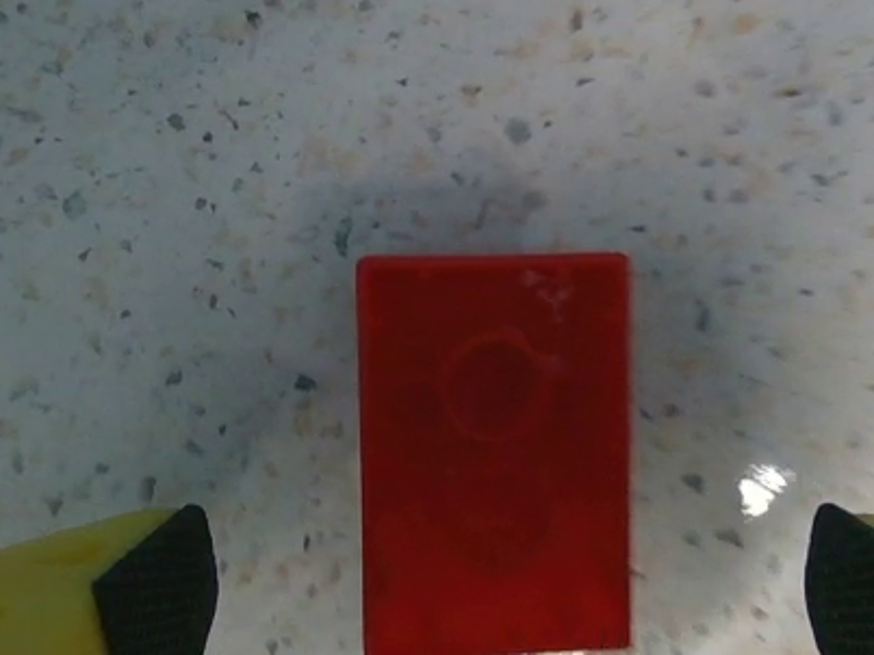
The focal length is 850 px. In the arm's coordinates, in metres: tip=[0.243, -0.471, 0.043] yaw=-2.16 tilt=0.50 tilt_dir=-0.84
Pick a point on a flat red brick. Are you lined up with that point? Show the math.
Flat red brick: at (497, 456)
Going straight down, the gripper lands at: (506, 539)
Gap right in the image ≈ 0.000 m
Gap up in the image ≈ 0.009 m
Image right, in the arm's axes = (cos(yaw), sin(yaw)) = (cos(-2.16), sin(-2.16)) = (-0.556, -0.831)
Image up, in the arm's axes = (-sin(yaw), cos(yaw)) = (0.831, -0.556)
Move = gap right · image right + gap up · image up = 0.000 · (-0.556, -0.831) + 0.009 · (0.831, -0.556) = (0.007, -0.005) m
Target = tip + move = (0.243, -0.471) + (0.007, -0.005) = (0.250, -0.476) m
Distance to move = √(0.007² + (-0.005)²) = 0.009 m
Lined up (within 0.02 m)? 0.009 < 0.02, so yes
